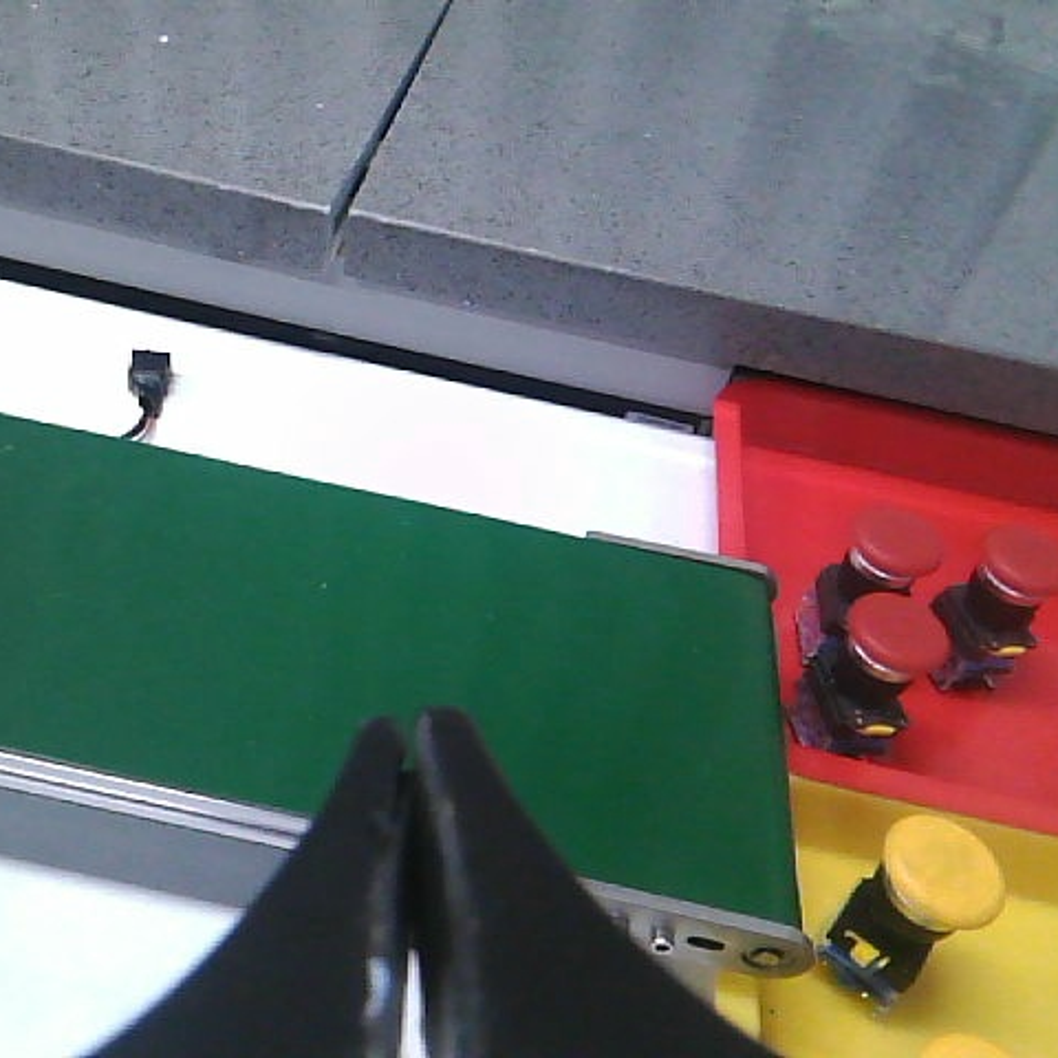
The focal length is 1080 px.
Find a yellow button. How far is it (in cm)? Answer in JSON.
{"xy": [946, 882], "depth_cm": 34.1}
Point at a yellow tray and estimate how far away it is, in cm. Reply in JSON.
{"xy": [1028, 981], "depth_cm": 40.2}
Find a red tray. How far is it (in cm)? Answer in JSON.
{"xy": [1023, 754], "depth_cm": 47.5}
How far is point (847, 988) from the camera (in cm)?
39.1
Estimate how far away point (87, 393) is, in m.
0.568
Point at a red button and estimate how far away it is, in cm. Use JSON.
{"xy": [891, 629], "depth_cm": 41.5}
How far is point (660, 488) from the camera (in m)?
0.577
